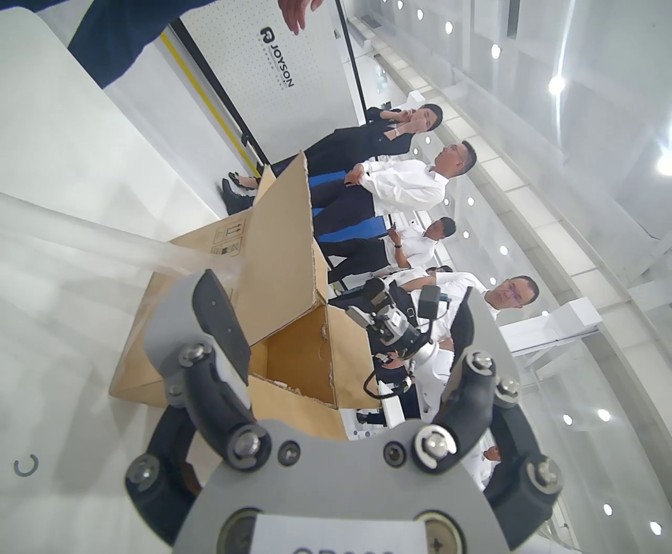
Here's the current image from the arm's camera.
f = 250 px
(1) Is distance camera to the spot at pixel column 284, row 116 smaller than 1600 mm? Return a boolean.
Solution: false
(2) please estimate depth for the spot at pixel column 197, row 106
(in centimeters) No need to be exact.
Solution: 174 cm
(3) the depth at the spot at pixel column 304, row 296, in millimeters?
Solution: 187 mm
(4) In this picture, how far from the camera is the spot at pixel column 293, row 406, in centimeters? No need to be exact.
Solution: 30 cm
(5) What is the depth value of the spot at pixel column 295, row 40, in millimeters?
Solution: 1681 mm
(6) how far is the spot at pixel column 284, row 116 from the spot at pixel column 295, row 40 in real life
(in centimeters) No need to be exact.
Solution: 52 cm
